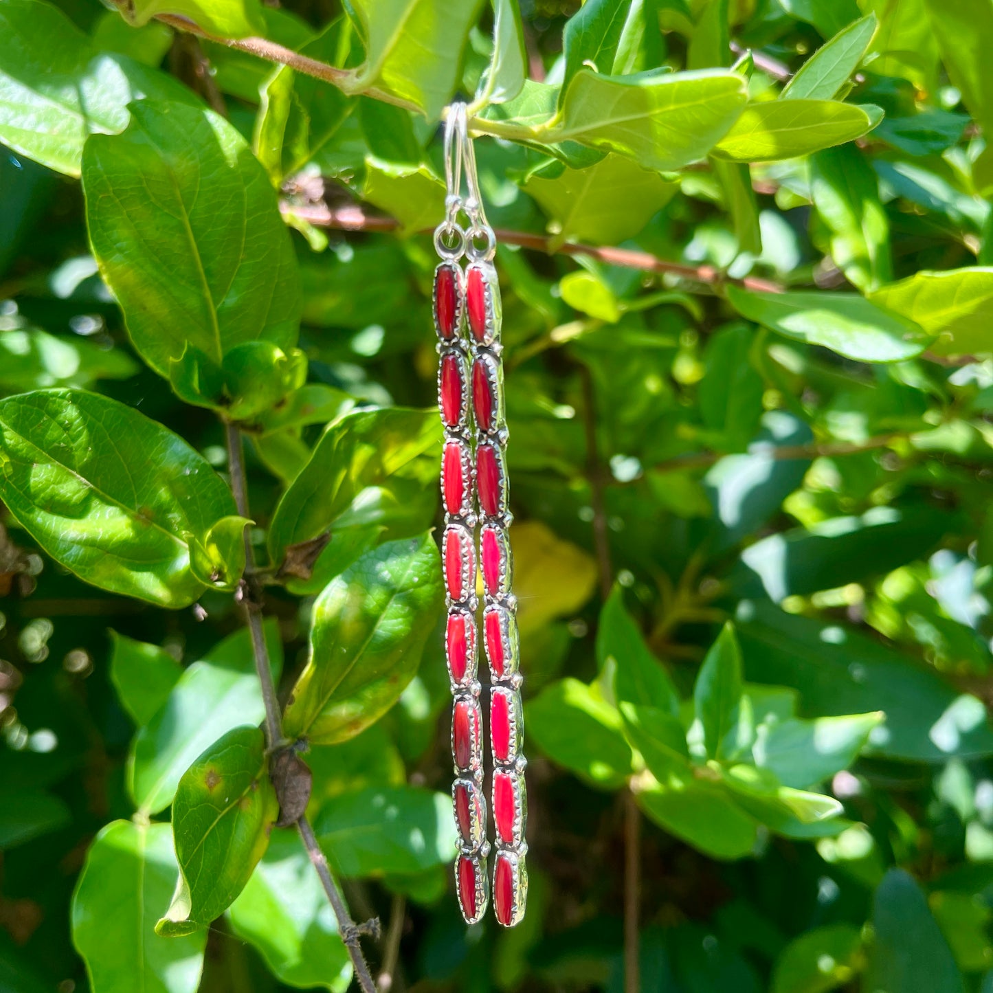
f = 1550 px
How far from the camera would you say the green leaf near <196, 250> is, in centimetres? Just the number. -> 20
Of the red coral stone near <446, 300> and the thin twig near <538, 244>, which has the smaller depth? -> red coral stone
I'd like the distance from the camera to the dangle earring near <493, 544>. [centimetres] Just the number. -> 20
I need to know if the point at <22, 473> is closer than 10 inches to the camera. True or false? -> true
